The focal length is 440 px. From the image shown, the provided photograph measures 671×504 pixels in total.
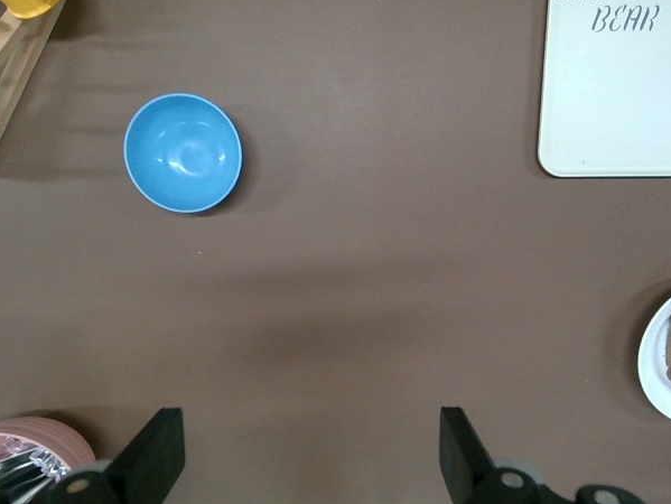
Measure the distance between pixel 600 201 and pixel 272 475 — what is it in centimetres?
60.3

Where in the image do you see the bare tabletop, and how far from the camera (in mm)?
(348, 292), 588 mm

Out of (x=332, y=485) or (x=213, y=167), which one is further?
(x=332, y=485)

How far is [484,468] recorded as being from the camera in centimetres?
11.2

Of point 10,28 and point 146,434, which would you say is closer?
point 146,434

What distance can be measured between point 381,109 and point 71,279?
465mm

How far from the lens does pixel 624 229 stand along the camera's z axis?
57.8cm

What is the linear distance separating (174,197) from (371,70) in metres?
0.290

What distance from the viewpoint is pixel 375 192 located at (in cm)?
56.3

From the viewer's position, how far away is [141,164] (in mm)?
521

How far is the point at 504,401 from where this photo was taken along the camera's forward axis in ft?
2.043

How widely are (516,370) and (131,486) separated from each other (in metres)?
0.598

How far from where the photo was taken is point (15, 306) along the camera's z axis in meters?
0.585

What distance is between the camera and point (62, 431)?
0.572 metres

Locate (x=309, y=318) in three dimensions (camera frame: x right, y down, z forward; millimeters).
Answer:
(-35, 91, 594)

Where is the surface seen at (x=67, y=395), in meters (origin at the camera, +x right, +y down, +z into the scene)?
(-0.377, 0.203, 0.611)

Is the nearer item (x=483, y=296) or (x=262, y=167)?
(x=262, y=167)

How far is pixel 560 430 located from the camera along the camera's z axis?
2.079ft
